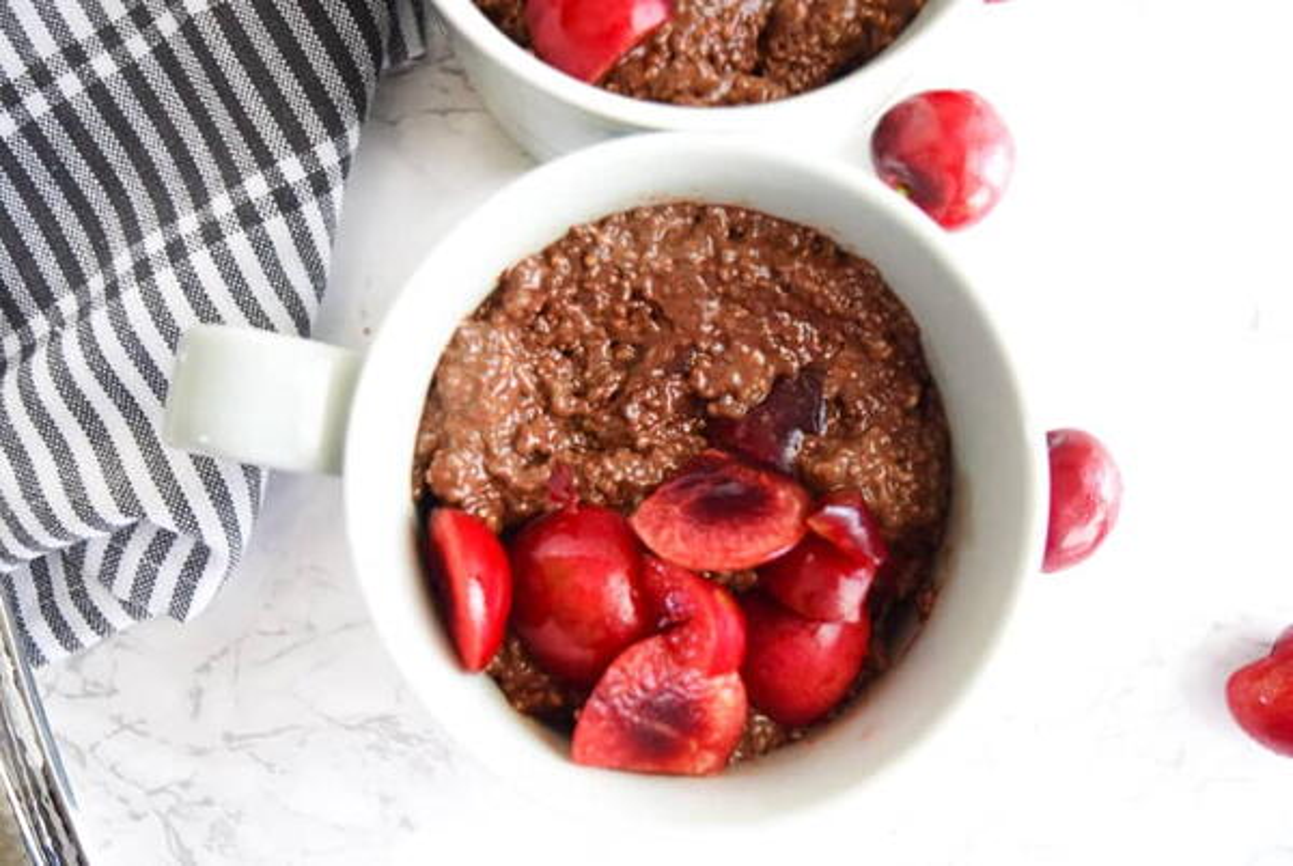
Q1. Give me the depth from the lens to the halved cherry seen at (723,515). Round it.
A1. 40 centimeters.

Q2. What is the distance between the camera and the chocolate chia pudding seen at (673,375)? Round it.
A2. 41 centimeters.

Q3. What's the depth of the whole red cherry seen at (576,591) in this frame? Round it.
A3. 40 centimeters.

